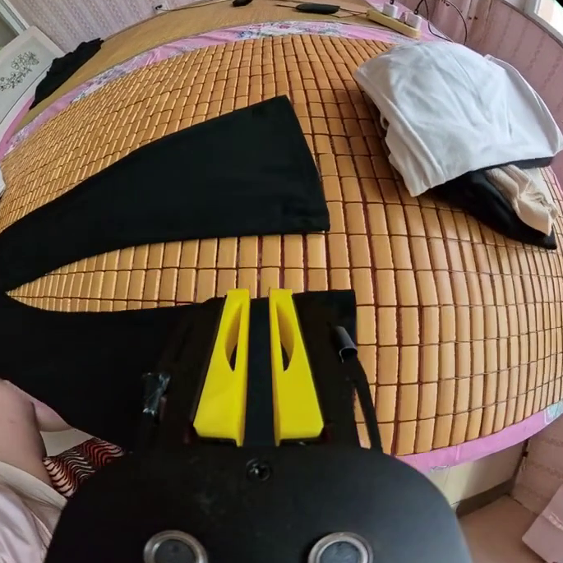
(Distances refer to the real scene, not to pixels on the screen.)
how far between the spot at <94, 151> and the spot at <277, 245>
Tell me briefly. Roughly 49.1 cm.
How distant is the spot at <385, 124> from the spot at <201, 196>? Tell me briefly. Around 28.3 cm.
From where this photo was taken, how far away is the spot at <365, 173>? Tell me briefly. The camera is 28.6 cm from the spot at <365, 173>.
